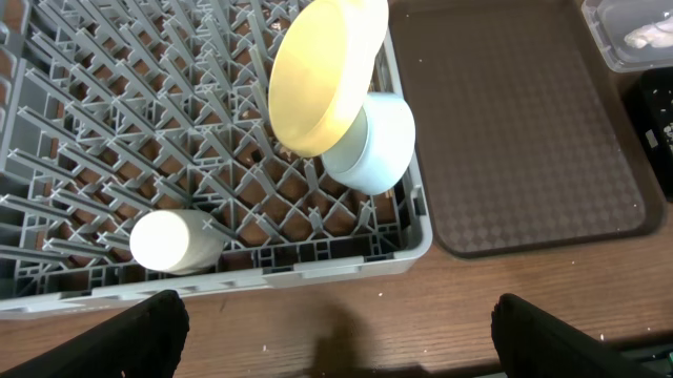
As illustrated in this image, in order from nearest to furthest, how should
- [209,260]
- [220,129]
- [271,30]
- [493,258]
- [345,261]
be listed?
1. [345,261]
2. [209,260]
3. [493,258]
4. [220,129]
5. [271,30]

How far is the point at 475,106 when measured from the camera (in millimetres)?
478

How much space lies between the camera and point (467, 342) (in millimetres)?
388

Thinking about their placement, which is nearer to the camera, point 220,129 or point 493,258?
point 493,258

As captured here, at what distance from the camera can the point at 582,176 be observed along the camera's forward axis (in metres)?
0.443

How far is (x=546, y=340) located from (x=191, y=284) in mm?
318

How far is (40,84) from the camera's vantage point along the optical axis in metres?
0.421

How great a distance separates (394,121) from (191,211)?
233mm

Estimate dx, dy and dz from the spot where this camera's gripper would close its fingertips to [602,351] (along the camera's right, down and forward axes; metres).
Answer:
(0.050, -0.003, -0.032)

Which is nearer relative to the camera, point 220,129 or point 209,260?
point 209,260

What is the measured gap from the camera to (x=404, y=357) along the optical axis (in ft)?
1.260

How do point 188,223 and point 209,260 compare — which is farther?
point 209,260

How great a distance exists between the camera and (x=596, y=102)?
0.477 m

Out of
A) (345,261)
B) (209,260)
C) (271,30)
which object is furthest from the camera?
(271,30)

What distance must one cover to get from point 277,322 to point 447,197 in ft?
0.850

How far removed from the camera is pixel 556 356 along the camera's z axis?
7.0cm

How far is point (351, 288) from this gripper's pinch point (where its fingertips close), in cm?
32.4

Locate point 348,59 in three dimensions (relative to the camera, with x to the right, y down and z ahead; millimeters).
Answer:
(9, -120, 316)

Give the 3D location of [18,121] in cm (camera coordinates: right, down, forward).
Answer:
(-40.5, -8.6, 42.6)

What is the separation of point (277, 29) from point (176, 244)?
353 millimetres

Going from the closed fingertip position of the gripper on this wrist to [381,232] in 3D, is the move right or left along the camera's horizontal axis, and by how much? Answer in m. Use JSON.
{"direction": "right", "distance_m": 0.051}

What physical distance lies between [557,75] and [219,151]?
0.490 metres

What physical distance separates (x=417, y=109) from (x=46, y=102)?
514 mm

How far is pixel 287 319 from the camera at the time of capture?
0.398m

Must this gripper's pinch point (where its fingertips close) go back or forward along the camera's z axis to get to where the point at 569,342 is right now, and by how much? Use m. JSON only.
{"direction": "back", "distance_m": 0.029}

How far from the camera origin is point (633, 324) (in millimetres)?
390

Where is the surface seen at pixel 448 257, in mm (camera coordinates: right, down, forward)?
(133, 84, 417)
